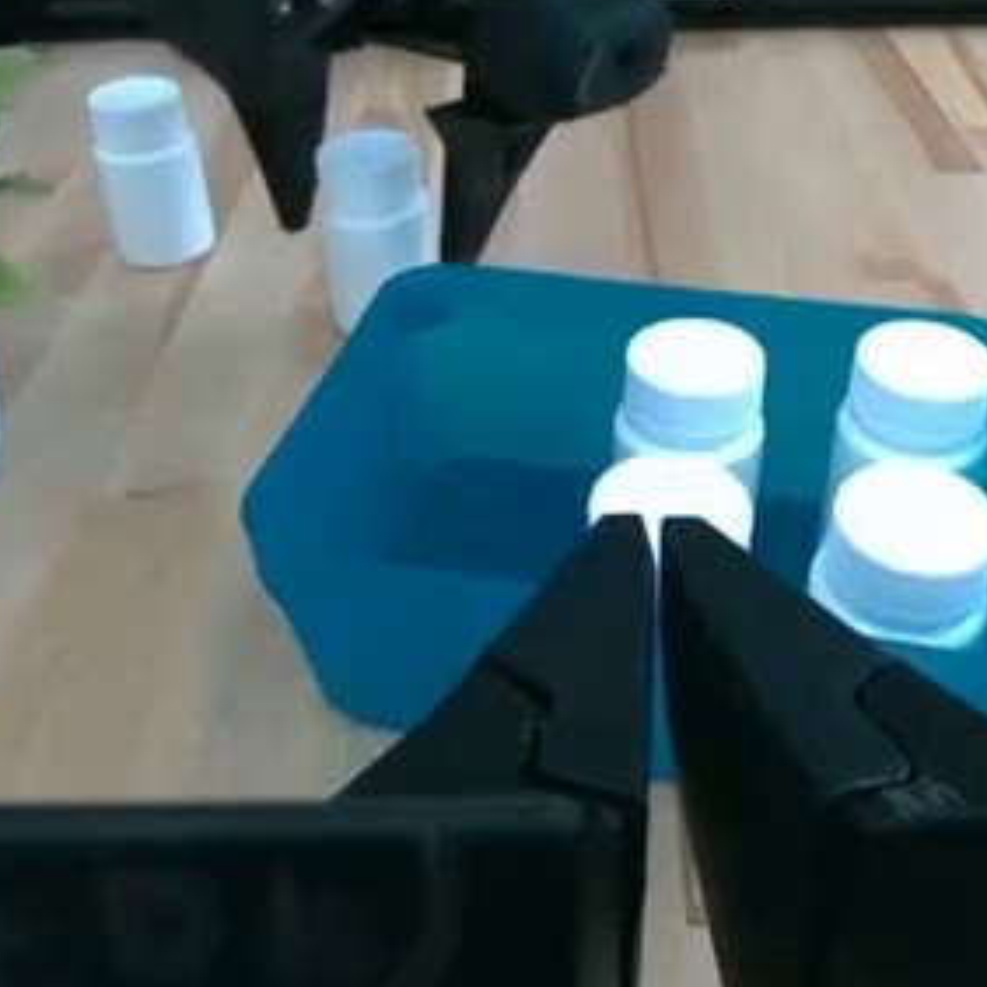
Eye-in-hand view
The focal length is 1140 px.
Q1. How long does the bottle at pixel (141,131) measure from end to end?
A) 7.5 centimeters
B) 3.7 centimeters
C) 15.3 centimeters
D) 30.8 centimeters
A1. A

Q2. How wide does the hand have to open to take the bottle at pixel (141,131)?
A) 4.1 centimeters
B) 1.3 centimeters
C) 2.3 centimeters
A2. A

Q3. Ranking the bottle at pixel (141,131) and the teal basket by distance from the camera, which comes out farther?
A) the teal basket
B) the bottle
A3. B

